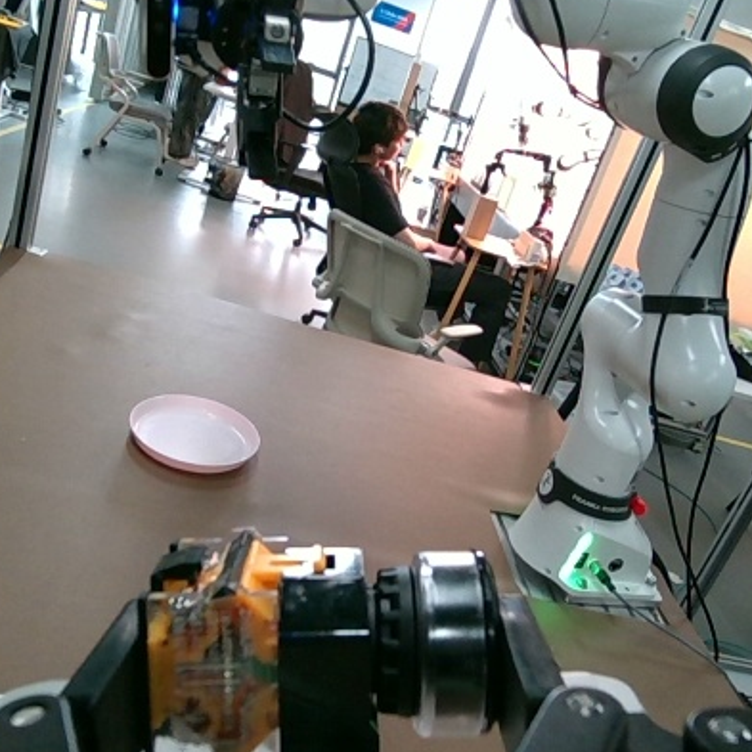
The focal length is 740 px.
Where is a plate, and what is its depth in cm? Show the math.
Position in the image: (188, 433)
Edge pixels: (131, 426), (258, 442)
Apparent size = √((258 − 131)² + (442 − 426)²) = 128 px
Actual size ≈ 18.1 cm
Depth = focal length × actual size ÷ apparent size = 740 × 18.1 ÷ 128 = 104.6 cm
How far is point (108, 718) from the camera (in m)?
0.111
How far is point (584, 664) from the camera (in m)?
0.893
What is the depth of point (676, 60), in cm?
73.3
